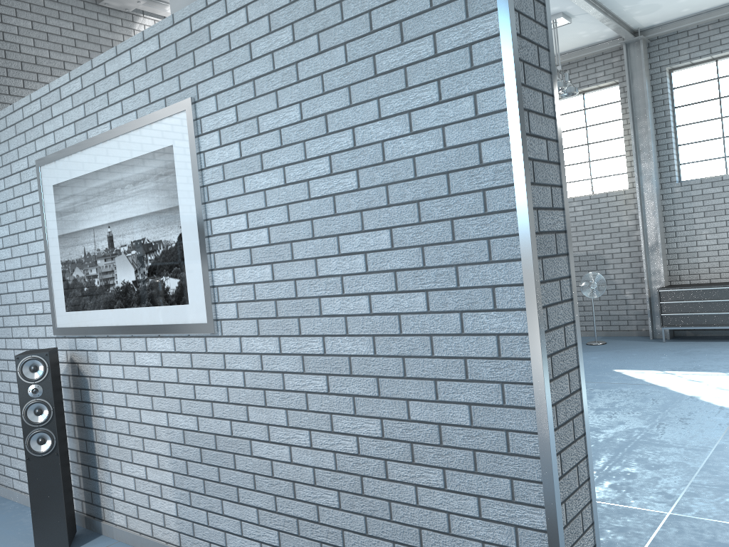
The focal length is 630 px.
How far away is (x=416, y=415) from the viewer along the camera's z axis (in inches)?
82.1

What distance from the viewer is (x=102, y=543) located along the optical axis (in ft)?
11.0

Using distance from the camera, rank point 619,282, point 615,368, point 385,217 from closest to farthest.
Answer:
point 385,217, point 615,368, point 619,282

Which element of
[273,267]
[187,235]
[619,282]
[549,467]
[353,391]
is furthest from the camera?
[619,282]

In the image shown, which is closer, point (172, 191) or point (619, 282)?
point (172, 191)

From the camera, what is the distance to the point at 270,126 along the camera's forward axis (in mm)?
2421

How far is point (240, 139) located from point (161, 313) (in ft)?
3.10

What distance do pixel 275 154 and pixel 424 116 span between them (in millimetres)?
685

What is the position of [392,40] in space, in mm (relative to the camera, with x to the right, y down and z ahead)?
(91, -752, 2038)

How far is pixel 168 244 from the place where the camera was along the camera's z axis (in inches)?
113

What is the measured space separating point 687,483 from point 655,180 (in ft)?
18.4

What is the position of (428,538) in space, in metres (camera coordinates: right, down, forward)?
(0.21, 0.88, 2.09)

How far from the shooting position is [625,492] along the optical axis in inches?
131

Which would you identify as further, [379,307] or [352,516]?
[352,516]

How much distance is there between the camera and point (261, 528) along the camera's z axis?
2623 mm

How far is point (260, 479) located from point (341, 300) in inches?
35.4

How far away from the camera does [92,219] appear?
3.28 meters

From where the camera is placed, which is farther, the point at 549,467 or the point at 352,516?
the point at 352,516

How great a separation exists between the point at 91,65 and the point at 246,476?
2.17 metres

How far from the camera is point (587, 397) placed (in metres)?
5.49

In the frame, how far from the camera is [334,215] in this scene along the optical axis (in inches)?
88.4

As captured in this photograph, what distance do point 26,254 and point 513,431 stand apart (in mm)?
3216

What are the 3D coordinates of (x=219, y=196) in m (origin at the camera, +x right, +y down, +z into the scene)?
(-0.61, -0.32, 2.64)
